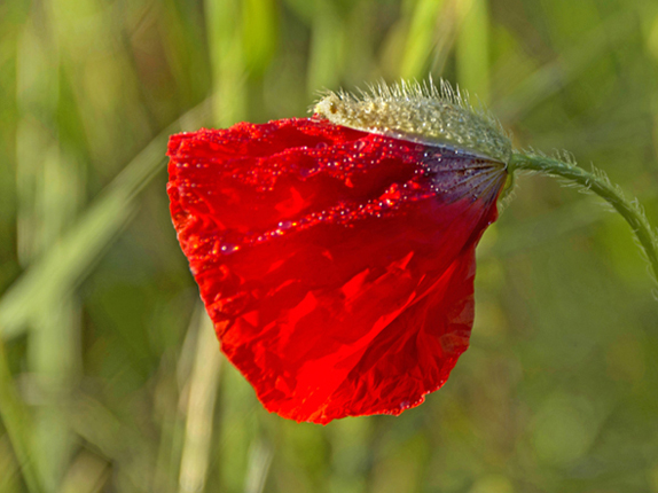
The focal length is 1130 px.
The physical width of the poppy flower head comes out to 3 centimeters.
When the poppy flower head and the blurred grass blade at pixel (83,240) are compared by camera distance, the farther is the blurred grass blade.
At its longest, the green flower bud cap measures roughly 2 centimeters.
